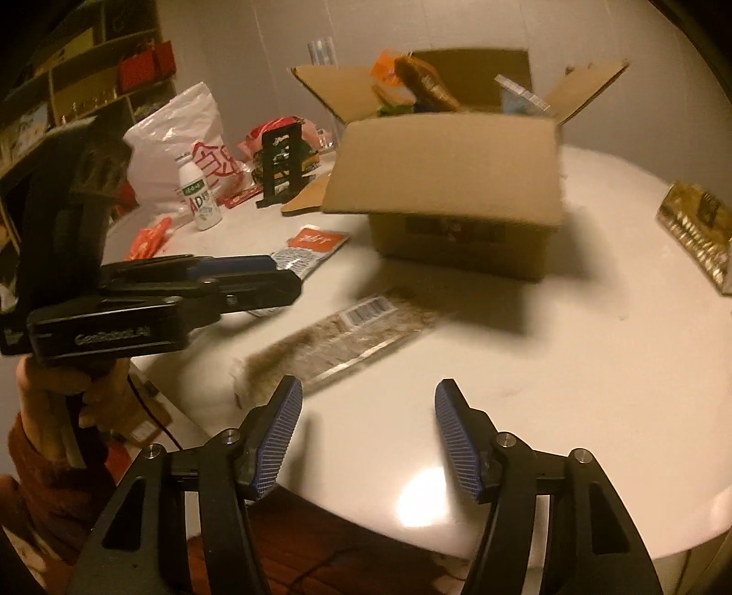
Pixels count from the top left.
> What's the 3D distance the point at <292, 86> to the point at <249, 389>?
The distance of the point at <292, 86> from the point at <249, 389> is about 145.5 cm.
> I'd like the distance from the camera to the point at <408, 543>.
From the viewpoint of this photo, the point at <408, 543> is 8.4 cm away.
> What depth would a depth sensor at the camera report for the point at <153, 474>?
The distance between the lens and the point at <153, 474> is 5.2 cm.
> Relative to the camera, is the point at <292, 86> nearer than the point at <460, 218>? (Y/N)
N
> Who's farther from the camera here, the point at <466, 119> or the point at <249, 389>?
Between the point at <466, 119> and the point at <249, 389>, the more distant from the lens is the point at <249, 389>.
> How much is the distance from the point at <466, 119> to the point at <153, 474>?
The Euclidean distance from the point at <466, 119> to the point at <153, 474> measures 19.7 cm.
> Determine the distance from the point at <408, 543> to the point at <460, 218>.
The real-world distance between the point at <408, 543> and the point at <460, 218> is approximately 14.2 cm.
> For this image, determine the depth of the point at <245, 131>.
The distance from the camera to the point at <245, 131> is 127.2 cm.
